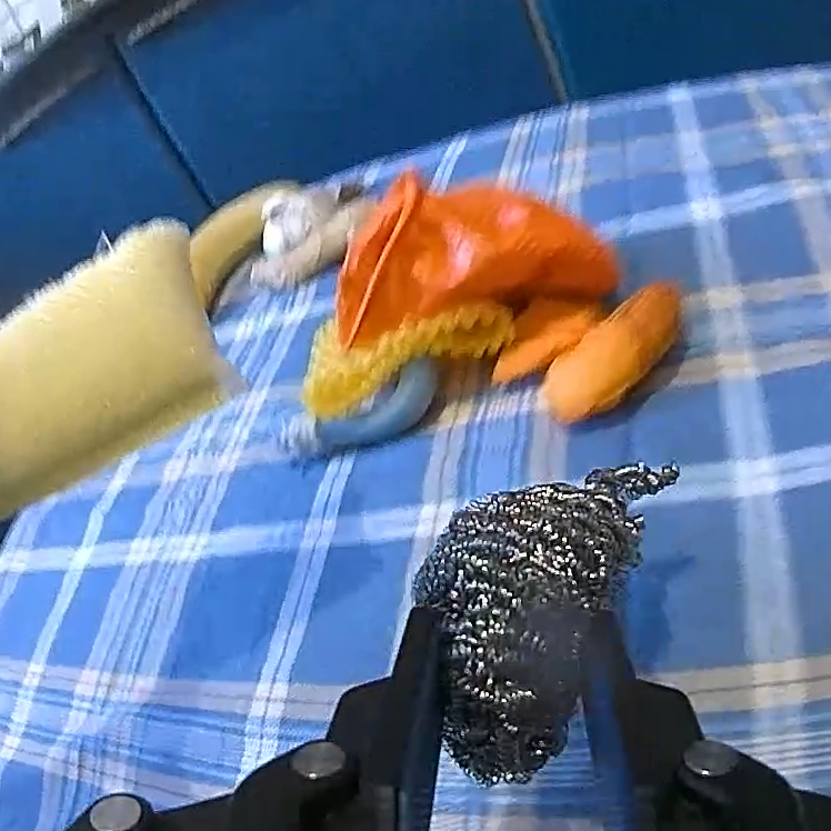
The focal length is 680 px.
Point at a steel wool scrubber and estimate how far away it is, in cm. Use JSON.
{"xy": [531, 588], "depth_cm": 11.9}
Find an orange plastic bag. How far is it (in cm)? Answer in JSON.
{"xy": [476, 254], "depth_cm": 22.6}
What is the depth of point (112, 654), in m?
0.239
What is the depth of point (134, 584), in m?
0.263
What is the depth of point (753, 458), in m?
0.202
